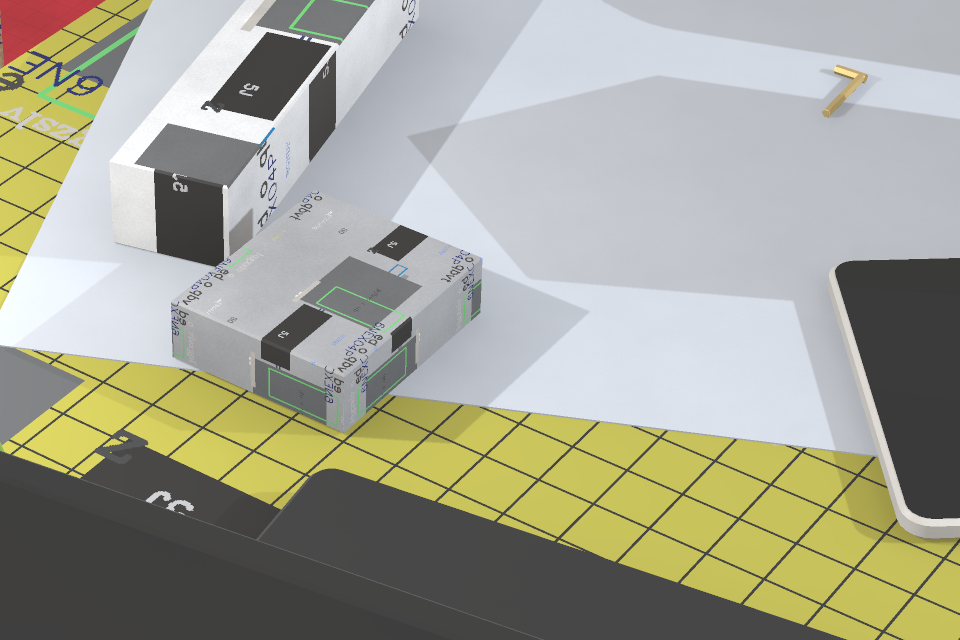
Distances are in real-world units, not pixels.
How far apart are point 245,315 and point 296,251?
41mm

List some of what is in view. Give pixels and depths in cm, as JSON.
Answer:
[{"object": "box", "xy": [327, 309], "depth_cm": 104.3}]

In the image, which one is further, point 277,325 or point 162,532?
point 277,325

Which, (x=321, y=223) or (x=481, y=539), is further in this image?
(x=321, y=223)

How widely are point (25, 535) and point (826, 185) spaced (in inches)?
20.72

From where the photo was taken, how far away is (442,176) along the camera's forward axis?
1155 mm

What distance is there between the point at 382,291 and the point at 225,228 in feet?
0.237

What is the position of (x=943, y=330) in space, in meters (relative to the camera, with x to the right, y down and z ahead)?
(0.161, 0.004, 1.073)

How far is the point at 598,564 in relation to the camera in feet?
3.159

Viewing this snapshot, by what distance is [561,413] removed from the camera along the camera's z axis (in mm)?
1042

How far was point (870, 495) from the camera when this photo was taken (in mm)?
1013

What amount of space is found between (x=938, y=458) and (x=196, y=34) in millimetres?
376

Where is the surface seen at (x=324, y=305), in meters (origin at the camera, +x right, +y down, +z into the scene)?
(-0.053, -0.005, 1.045)

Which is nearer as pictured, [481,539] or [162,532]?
[162,532]

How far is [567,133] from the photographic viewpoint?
1.181 meters

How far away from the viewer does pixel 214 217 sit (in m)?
1.090

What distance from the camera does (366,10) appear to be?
1181 millimetres

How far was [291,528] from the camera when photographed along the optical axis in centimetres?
97.2
